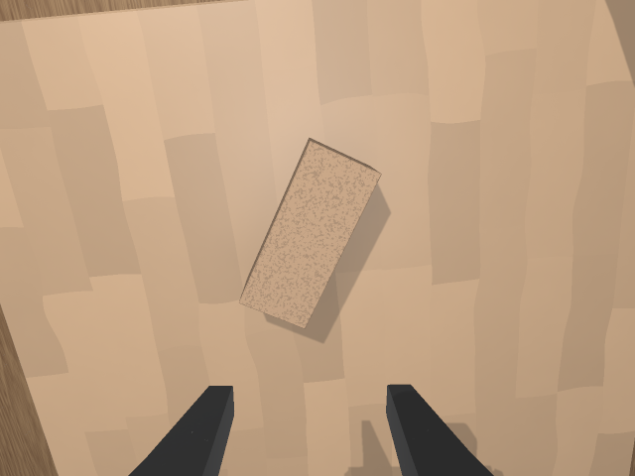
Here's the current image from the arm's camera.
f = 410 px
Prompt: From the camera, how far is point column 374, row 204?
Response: 360 mm.

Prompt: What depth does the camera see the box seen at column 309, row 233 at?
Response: 307 mm.

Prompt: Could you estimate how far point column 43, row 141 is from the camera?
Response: 336 mm.

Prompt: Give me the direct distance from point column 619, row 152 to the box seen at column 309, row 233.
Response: 280 mm.

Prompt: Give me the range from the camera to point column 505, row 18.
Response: 323 mm.

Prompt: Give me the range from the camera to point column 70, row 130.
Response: 334 mm.

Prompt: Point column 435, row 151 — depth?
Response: 349 mm.

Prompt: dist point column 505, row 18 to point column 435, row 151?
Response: 112 mm.

